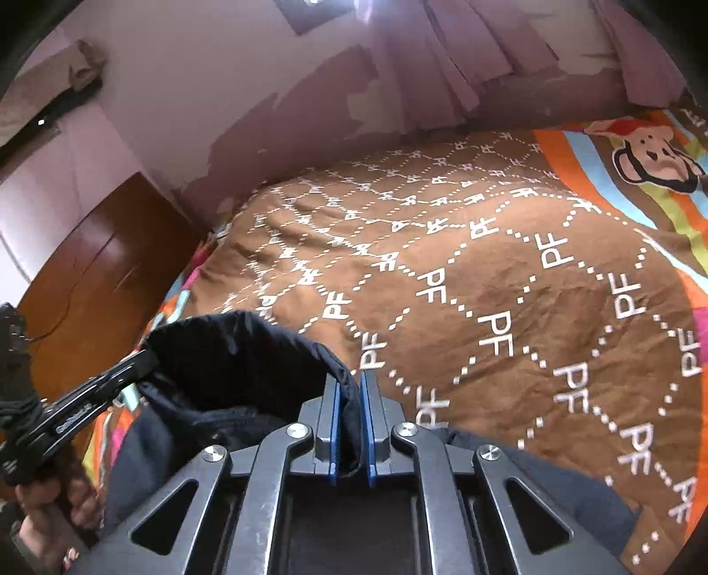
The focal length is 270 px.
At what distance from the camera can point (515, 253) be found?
0.597ft

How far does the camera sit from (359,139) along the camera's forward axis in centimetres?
69.6

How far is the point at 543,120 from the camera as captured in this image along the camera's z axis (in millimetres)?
422

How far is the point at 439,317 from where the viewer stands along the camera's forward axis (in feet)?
0.680

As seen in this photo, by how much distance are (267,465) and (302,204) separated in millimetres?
552

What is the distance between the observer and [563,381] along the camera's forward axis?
13.0cm

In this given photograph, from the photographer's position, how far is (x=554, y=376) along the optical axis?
0.446 feet

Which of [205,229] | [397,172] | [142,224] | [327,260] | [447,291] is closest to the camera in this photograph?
[447,291]

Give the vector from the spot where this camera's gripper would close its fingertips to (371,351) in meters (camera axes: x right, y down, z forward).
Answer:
(0.018, 0.002, 0.106)

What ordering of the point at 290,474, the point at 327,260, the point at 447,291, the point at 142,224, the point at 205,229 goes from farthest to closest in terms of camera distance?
the point at 205,229, the point at 142,224, the point at 327,260, the point at 447,291, the point at 290,474

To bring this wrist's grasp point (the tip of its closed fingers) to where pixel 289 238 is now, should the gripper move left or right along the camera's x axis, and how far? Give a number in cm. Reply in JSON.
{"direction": "left", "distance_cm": 11.5}

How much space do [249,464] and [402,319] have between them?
182 millimetres

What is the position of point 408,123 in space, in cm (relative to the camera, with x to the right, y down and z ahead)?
(16.1, -50.2, 60.8)

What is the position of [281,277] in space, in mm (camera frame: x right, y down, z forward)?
(-99, -43, 389)

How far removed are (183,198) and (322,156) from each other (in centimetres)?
68.8

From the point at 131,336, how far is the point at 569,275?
1.106m

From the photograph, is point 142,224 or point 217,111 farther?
point 142,224

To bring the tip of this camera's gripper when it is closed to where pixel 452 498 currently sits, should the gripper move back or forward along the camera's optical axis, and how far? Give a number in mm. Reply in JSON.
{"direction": "back", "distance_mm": 80}

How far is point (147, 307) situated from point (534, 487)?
110.3cm

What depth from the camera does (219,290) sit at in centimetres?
54.3

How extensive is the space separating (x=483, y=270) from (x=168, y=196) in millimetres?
1302

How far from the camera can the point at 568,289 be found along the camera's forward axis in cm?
14.4

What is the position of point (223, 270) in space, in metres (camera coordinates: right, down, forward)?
(-0.288, -0.082, 0.572)

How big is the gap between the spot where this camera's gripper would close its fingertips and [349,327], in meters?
0.135

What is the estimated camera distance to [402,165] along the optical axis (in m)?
0.531

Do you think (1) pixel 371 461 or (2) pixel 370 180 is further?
(2) pixel 370 180

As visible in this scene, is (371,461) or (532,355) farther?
(532,355)
